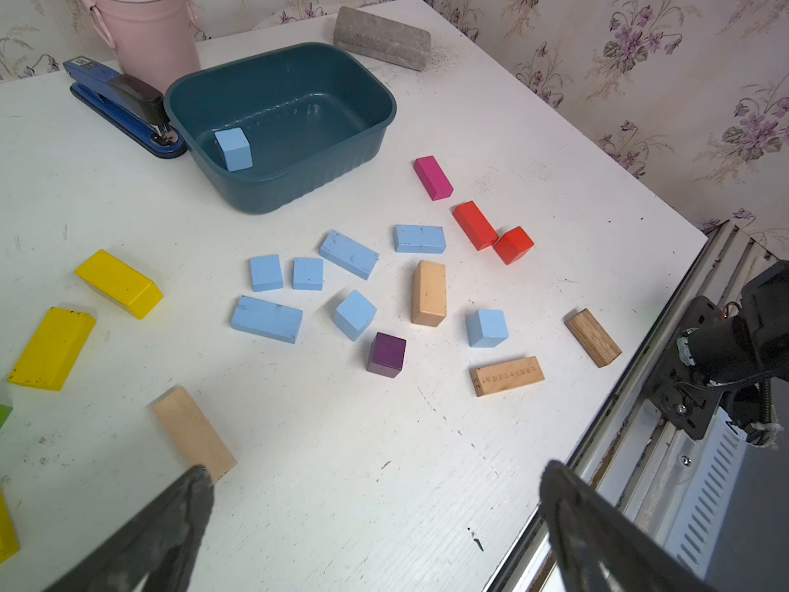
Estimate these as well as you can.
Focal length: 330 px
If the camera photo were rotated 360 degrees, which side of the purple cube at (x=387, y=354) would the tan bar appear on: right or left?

left

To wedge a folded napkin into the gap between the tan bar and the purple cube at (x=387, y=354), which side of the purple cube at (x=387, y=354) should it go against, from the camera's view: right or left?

left

